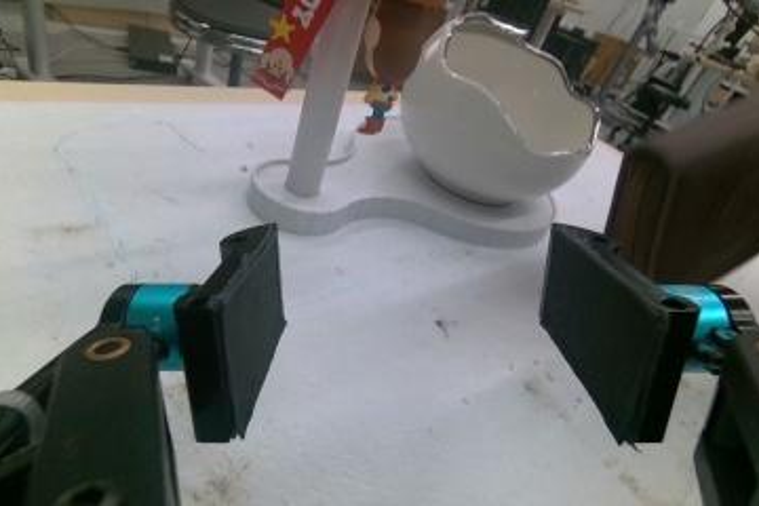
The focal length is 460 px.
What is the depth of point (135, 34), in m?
1.96
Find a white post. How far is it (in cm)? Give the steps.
Pixel: (334, 49)
Opposite edges: (306, 90), (342, 100)
Size in pixels = √((342 - 306)² + (100 - 90)²) = 37 px
Actual size ≈ 1.9 cm
Distance = focal length · actual size / size in pixels = 460 · 1.9 / 37 = 23.6 cm
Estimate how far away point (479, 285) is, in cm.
27.0
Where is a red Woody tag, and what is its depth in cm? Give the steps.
Pixel: (294, 36)
Opposite edges: (272, 31), (308, 50)
Size in pixels = √((308 - 272)² + (50 - 31)²) = 41 px
Actual size ≈ 1.6 cm
Distance = focal length · actual size / size in pixels = 460 · 1.6 / 41 = 18.0 cm
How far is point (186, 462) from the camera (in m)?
0.14
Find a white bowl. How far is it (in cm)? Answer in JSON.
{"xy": [502, 123], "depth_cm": 26.1}
